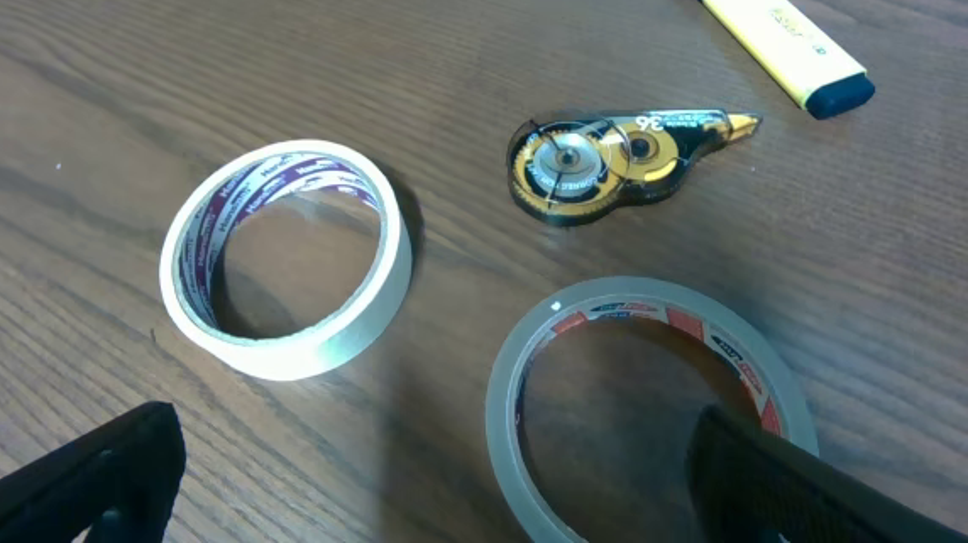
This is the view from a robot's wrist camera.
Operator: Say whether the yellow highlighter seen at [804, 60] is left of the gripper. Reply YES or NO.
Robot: NO.
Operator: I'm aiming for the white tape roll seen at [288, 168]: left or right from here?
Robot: left
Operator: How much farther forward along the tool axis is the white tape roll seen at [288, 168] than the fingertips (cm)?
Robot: 14.6
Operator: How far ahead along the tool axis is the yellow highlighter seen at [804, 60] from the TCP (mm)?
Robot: 159
